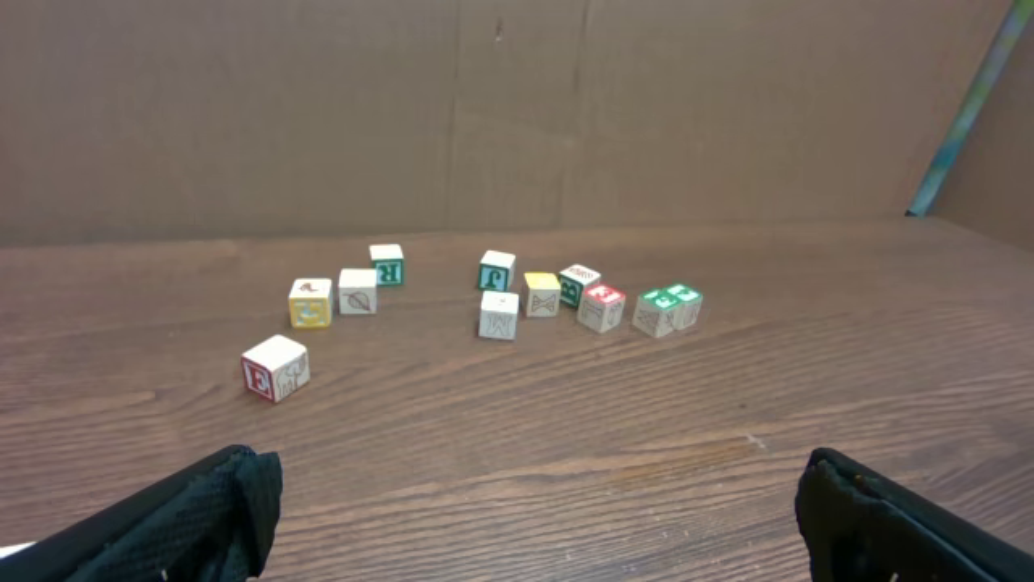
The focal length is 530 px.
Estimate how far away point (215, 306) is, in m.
0.443
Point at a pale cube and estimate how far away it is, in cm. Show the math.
Position in the image: (275, 362)
Opposite edges: (245, 386), (306, 351)
Apparent size = √((306 − 245)² + (386 − 351)²) = 70 px
Actual size ≈ 4.5 cm
Depth = focal length × actual size ÷ apparent size = 530 × 4.5 ÷ 70 = 34.1 cm
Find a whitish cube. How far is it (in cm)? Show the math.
Position in the image: (501, 304)
Opposite edges: (496, 338), (501, 293)
Apparent size = √((501 − 496)² + (338 − 293)²) = 45 px
Actual size ≈ 3.8 cm
Depth = focal length × actual size ÷ apparent size = 530 × 3.8 ÷ 45 = 44.8 cm
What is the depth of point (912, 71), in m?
0.757
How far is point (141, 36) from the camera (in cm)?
46.7
